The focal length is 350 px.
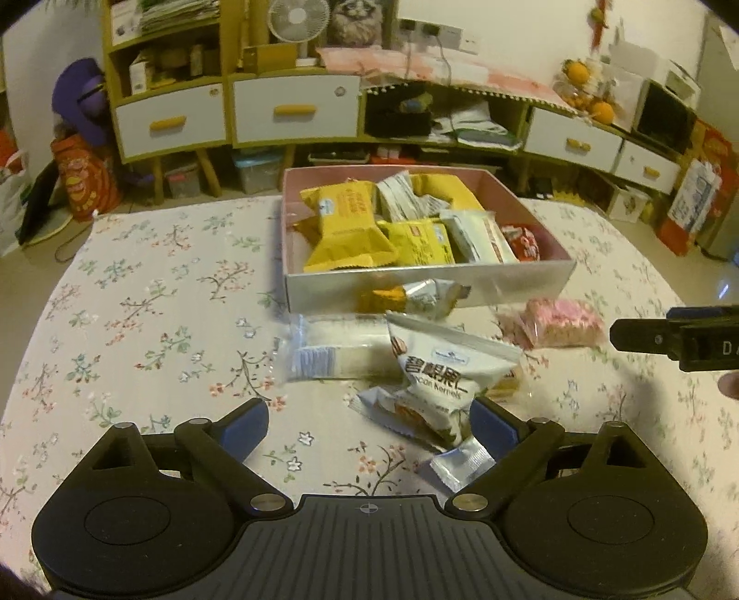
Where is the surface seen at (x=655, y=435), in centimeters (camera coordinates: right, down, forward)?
(23.8, 9.8, 20.2)

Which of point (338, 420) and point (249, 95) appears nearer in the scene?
point (338, 420)

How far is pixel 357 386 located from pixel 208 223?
269 mm

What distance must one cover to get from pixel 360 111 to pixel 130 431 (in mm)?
1034

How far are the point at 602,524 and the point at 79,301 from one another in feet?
1.340

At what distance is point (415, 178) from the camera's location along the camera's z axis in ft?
1.216

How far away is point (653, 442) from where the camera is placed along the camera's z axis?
0.648ft

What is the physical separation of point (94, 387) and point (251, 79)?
918 millimetres

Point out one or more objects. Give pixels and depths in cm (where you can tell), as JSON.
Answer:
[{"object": "small silver packet", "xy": [462, 464], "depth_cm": 18.1}, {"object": "gold-silver packet", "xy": [415, 297], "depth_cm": 23.3}, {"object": "white nut packet", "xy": [448, 369], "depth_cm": 18.0}, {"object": "pink box", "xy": [517, 276], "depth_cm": 27.1}, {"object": "pink rice-crisp bar", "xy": [560, 323], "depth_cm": 25.0}, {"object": "clear wafer pack", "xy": [333, 355]}]

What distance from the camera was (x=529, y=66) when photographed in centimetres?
101.2

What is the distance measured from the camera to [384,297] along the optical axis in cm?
23.1

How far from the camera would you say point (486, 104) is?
962 mm

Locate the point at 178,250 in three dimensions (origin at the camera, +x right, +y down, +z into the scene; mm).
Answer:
(-205, -73, 321)

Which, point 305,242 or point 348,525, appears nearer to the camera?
point 348,525

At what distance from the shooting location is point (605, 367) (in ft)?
0.825

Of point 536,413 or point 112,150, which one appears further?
point 112,150

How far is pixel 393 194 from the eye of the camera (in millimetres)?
318

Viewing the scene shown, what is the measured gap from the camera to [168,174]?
939mm
